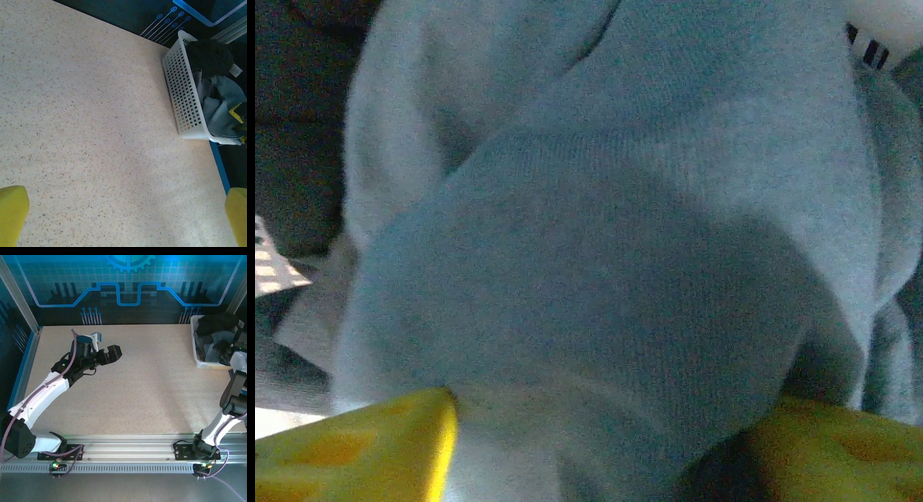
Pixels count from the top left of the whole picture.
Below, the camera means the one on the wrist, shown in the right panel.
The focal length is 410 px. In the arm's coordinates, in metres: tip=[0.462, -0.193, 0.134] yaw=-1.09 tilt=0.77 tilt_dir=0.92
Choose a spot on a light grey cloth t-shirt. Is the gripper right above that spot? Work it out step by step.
Light grey cloth t-shirt: pixel (620, 263)
Going straight down, the gripper lands at: (596, 407)
Error right in the image ≈ 0.015 m
Error up in the image ≈ 0.028 m
Image right, in the arm's axes = (cos(yaw), sin(yaw)) = (cos(-1.09), sin(-1.09)) = (0.462, -0.887)
Image up, in the arm's axes = (-sin(yaw), cos(yaw)) = (0.887, 0.462)
Move = error right × image right + error up × image up = 0.015 × (0.462, -0.887) + 0.028 × (0.887, 0.462) = (0.032, 0.000) m
New position = tip + move = (0.462, -0.193) + (0.032, 0.000) = (0.494, -0.193) m
Distance to move = √(0.032² + 0.000²) = 0.032 m
Lined up (within 0.02 m)? 0.032 ≥ 0.02, so no
